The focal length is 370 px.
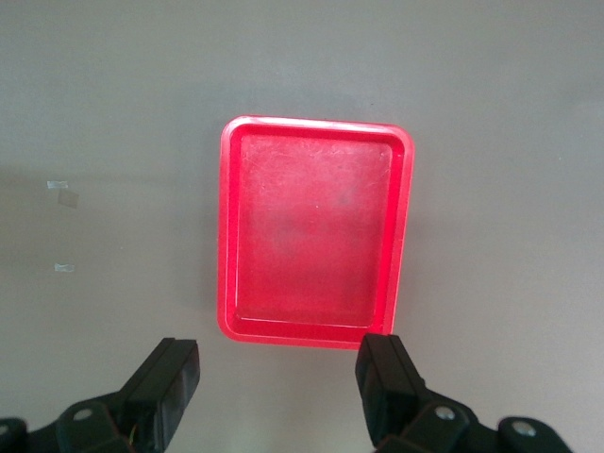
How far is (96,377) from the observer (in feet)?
2.01

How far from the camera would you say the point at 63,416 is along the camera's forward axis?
102mm

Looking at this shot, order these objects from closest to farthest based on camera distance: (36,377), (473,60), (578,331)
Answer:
(473,60) < (578,331) < (36,377)

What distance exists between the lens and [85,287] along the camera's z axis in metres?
0.58

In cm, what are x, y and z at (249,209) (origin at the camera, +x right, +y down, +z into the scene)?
(-8.1, -2.8, 54.5)

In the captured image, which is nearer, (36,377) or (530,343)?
(530,343)

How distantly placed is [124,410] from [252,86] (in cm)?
47.5

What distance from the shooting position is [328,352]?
0.59 m

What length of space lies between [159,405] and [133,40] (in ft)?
1.76

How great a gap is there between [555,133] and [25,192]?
789 mm

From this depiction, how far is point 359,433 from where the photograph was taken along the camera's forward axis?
2.027 ft

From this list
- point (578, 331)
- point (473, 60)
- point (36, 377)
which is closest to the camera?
point (473, 60)

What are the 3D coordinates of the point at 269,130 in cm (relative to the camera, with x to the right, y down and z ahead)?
(-4.9, -13.7, 51.5)

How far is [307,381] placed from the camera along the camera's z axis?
601 mm

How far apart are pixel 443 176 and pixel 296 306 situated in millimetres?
295

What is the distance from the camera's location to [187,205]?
549mm

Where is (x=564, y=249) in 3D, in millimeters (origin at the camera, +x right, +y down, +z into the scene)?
(393, 33, 545)

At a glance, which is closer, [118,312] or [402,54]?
[402,54]

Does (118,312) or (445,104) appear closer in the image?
(445,104)

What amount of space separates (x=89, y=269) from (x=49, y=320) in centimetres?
11.7

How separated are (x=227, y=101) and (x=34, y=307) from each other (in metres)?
0.46

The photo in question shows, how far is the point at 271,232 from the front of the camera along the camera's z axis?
551 millimetres

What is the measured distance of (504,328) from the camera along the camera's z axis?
1.880 feet
